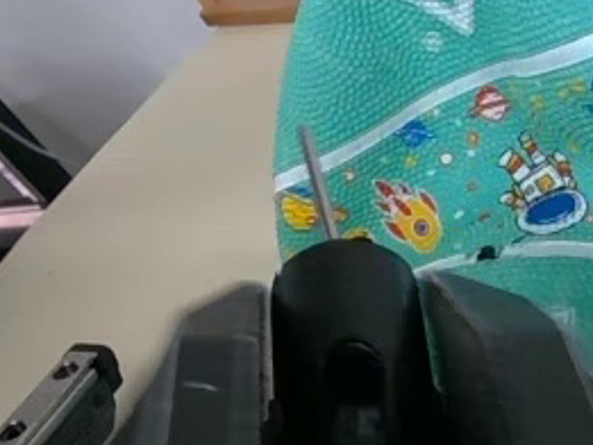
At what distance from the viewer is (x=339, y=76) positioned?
0.294m

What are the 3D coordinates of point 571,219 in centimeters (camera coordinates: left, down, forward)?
(-7.5, -0.1, 24.6)

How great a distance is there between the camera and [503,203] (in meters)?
0.264

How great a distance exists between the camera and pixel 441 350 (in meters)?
0.088

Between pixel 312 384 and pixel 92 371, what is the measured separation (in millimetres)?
148

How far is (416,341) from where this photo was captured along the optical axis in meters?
0.090

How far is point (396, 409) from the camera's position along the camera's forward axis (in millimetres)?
83

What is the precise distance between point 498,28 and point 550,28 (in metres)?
0.016

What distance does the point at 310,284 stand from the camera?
9.4cm

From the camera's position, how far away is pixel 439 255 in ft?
0.912

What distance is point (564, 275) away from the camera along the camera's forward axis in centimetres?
24.8

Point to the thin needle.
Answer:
(321, 196)

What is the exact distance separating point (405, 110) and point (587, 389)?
0.217 meters

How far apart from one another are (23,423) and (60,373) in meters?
0.024

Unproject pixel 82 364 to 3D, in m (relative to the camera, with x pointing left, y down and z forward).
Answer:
(0.054, 0.036, 0.222)
